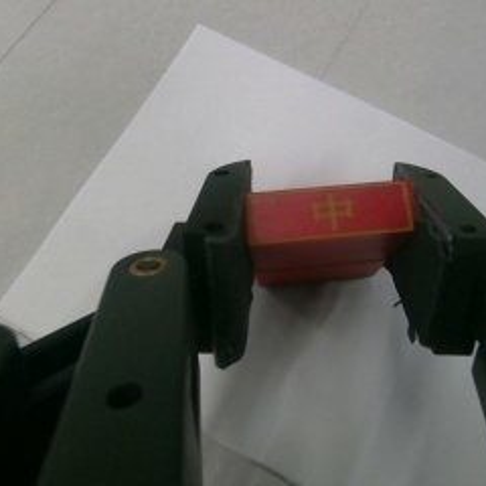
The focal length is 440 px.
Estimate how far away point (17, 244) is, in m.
0.123
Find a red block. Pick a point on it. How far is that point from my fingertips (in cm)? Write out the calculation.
Where the fingertips would meet: at (311, 224), depth ≈ 10.8 cm
Red block: at (325, 231), depth ≈ 8.7 cm
Ahead = object depth - fingertip depth = 8.7 - 10.8 = -2.1 cm
Right of the fingertips ≈ 0.2 cm
Down from the fingertips ≈ 0.2 cm
Total distance = √(ahead² + right² + down²) = √((-2.1)² + 0.2² + 0.2²) = 2.1 cm
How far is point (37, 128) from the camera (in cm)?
13.3
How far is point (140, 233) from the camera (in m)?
0.125
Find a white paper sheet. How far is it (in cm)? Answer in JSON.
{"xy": [341, 406], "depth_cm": 11.5}
